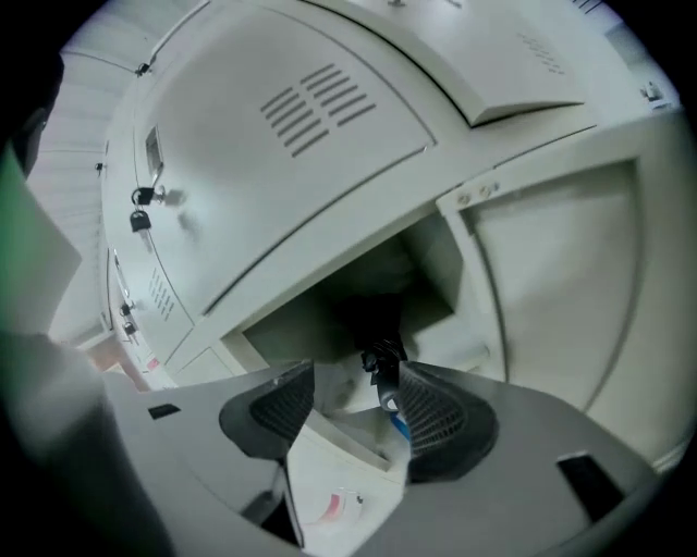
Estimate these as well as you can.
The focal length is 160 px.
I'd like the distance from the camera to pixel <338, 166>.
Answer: Measured from the camera, pixel <338, 166> is 118 mm away.
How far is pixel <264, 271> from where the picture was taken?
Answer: The picture puts pixel <264, 271> at a depth of 152 mm.
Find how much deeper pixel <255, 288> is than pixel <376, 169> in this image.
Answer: Relative to pixel <376, 169>, pixel <255, 288> is further back by 43 mm.
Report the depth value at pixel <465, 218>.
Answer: From the lens, pixel <465, 218> is about 104 mm away.
